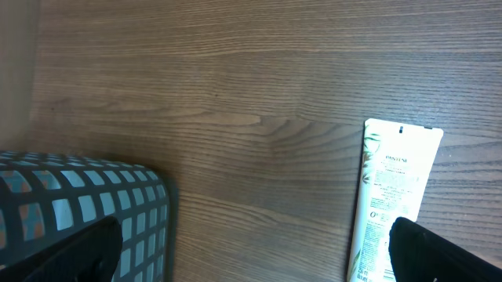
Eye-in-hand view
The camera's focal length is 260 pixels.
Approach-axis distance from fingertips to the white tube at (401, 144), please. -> 17.9 centimetres
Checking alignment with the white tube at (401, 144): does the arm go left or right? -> right
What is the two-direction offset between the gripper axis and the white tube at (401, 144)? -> right: 16.6 centimetres / down: 5.3 centimetres
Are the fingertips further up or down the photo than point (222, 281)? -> up
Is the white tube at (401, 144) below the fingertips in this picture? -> no
